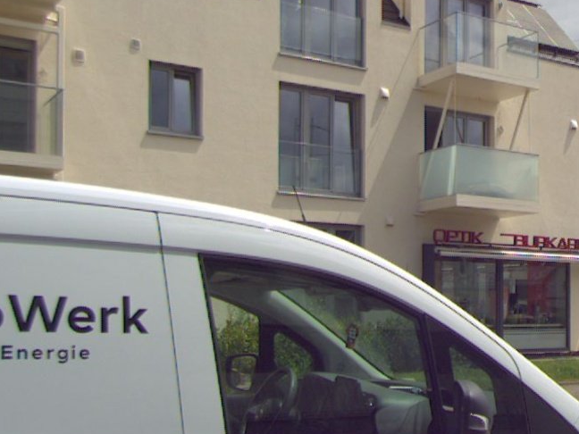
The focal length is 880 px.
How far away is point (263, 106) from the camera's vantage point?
18564 millimetres

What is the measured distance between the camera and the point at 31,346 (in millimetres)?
2226

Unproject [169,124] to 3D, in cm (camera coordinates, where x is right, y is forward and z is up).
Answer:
(-220, 1787, 169)

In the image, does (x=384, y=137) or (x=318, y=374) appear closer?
(x=318, y=374)

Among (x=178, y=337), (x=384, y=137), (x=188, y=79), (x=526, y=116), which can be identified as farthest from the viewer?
(x=526, y=116)

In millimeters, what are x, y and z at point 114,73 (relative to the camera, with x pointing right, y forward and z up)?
(-3067, 17355, 2499)

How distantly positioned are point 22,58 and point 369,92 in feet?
22.7

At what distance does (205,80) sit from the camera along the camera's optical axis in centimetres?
1806

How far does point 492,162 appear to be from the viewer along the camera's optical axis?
21.1 m

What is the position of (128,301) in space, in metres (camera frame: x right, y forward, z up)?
(-0.40, 2.36, -0.21)

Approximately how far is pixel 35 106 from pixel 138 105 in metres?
1.78

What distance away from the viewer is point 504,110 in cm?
2133

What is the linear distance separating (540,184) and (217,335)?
2026cm

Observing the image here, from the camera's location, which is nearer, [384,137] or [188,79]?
[188,79]

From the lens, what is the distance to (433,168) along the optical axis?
19.4 m

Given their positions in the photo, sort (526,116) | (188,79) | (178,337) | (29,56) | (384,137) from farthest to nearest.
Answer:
1. (526,116)
2. (384,137)
3. (188,79)
4. (29,56)
5. (178,337)

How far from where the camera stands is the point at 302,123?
19.1 m

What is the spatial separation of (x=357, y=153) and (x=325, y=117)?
102cm

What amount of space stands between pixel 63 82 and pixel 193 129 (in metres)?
2.45

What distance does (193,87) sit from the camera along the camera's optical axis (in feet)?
59.5

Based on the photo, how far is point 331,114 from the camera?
64.0 ft

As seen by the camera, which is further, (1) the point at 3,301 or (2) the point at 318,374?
(2) the point at 318,374

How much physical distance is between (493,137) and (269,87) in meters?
5.87
